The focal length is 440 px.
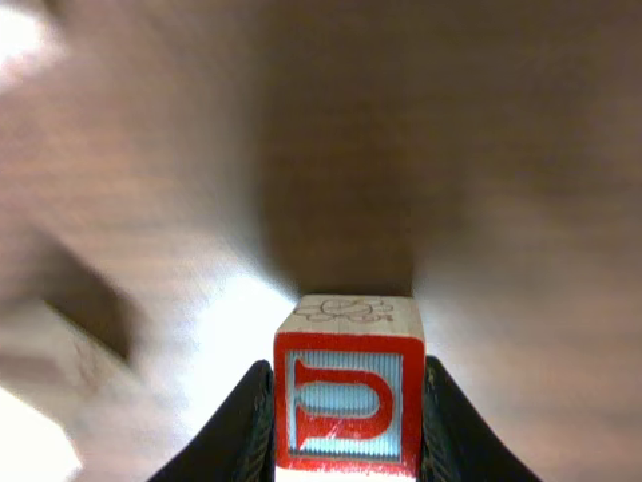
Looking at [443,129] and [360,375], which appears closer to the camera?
[360,375]

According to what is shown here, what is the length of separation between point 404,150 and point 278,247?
0.042 meters

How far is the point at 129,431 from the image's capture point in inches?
5.39

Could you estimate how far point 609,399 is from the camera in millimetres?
123

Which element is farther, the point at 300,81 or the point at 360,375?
the point at 300,81

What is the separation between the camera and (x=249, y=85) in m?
0.108

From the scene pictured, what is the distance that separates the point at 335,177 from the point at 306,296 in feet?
0.107

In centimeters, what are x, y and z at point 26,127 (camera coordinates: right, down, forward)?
(-7.6, -2.9, 11.4)

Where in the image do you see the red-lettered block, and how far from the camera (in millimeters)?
(347, 405), 83 millimeters

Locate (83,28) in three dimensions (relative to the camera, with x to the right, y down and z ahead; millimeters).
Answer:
(-58, -52, 107)

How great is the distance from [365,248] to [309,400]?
0.150ft

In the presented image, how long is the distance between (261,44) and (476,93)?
54 millimetres

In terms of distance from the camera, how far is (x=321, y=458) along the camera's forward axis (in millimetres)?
84

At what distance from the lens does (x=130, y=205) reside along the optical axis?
0.118 m

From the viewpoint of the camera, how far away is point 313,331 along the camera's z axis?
0.084 m

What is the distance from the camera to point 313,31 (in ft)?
0.339

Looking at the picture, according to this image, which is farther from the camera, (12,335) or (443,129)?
(12,335)

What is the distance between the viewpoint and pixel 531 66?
102mm
